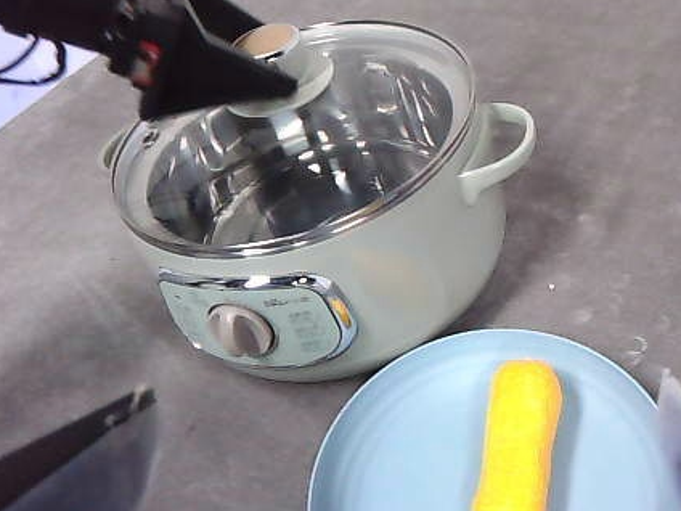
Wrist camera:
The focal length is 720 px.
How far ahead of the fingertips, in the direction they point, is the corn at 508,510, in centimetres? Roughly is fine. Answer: 18 cm
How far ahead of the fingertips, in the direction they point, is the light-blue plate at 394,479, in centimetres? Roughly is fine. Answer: 23 cm
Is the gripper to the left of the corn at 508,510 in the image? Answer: Yes
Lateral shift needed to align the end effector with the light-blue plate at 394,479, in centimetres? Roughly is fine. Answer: 1 cm to the left
